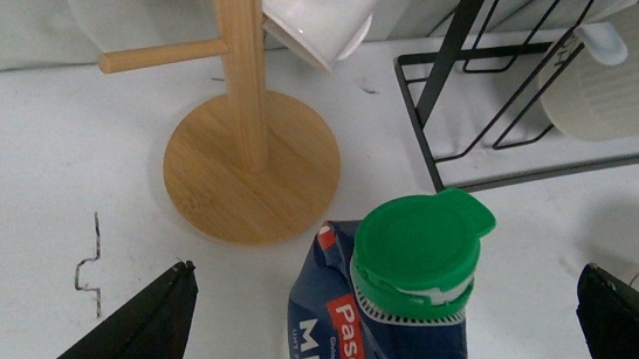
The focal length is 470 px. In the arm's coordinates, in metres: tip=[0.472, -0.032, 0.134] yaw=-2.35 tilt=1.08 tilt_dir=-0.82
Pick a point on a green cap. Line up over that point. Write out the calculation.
Green cap: pixel (418, 249)
Going straight down, the gripper lands at: (369, 280)
Error right in the picture ≈ 0.011 m
Error up in the picture ≈ 0.007 m
Picture right, in the arm's axes = (cos(yaw), sin(yaw)) = (cos(-2.35), sin(-2.35)) = (-0.703, -0.711)
Picture up, in the arm's axes = (-sin(yaw), cos(yaw)) = (0.711, -0.703)
Move = error right × picture right + error up × picture up = 0.011 × (-0.703, -0.711) + 0.007 × (0.711, -0.703) = (-0.003, -0.013) m
Goal = tip + move = (0.472, -0.032) + (-0.003, -0.013) = (0.469, -0.045) m
Length of the move = √((-0.003)² + (-0.013)²) = 0.013 m
Lined up to begin with (within 0.02 m)? 0.013 < 0.02, so yes
